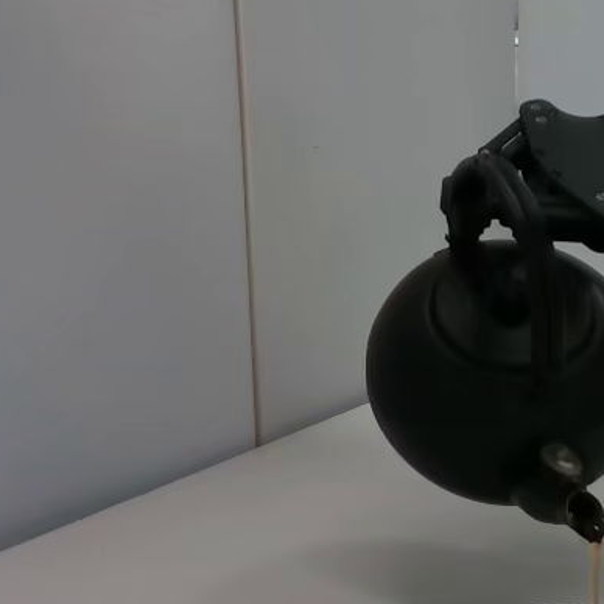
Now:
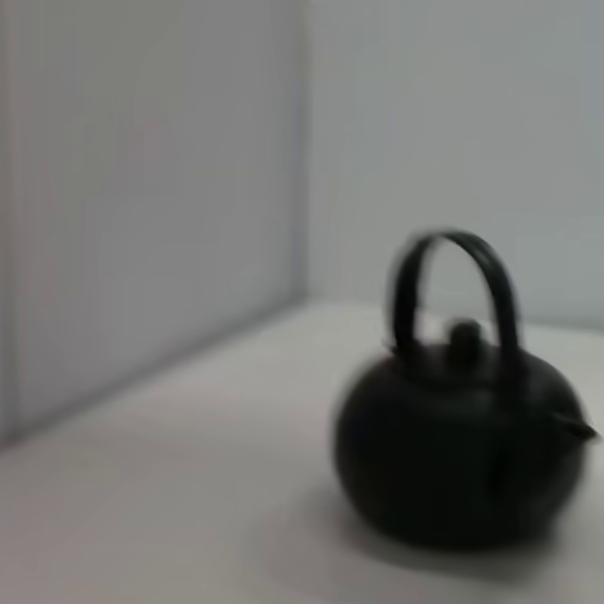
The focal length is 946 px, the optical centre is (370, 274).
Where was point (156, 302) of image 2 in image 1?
hidden
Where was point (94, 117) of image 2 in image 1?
[345, 182]
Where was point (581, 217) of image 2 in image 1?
out of view
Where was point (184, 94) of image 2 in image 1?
[426, 161]
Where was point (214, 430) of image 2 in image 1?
hidden
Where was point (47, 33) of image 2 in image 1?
[306, 110]
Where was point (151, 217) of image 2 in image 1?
[396, 272]
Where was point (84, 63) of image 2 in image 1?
[337, 135]
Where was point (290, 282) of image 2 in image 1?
hidden
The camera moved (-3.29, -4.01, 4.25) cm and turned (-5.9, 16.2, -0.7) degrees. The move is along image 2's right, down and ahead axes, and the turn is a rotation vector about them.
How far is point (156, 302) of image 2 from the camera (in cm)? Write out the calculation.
In image 1: hidden, so can't triangulate
Depth by eye ≈ 75.1 cm
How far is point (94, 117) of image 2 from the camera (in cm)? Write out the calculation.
In image 1: (345, 182)
Lens distortion: small
With the camera's turn undone = (345, 182) rotated by (5.9, -16.2, 0.7) degrees = (67, 72)
Disparity in y = 72 − 117 = -45 px
Pixels from centre = 72 − 274 = -202 px
Depth = (focal length × move down − pixels from centre × move ahead) ÷ disparity = (946 × (-4.01) − (-202) × 4.25) ÷ (-45) = (-3793.46 − (-858.5)) ÷ (-45) = -2934.96 ÷ (-45) = 65.2 cm
